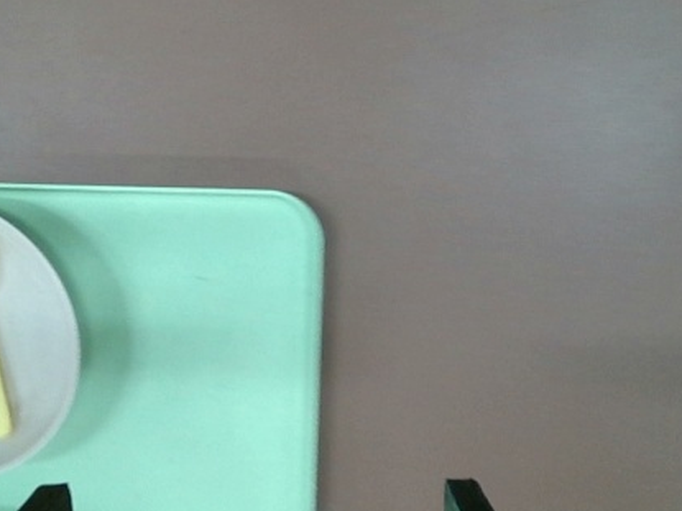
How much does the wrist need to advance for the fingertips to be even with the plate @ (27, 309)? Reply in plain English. Roughly 287 mm.
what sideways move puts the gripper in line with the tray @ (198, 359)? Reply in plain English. Just about 59 mm to the left.
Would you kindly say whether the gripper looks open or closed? The gripper looks open, with its two dark fingertips well apart.
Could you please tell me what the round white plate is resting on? The round white plate is resting on a mint-green tray.
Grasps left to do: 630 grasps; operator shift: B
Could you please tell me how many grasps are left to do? 630 grasps
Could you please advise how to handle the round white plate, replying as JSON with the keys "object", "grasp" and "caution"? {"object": "white plate", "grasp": "hold it gently by the rim", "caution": "keep it level so the yellow item on it does not slide off"}
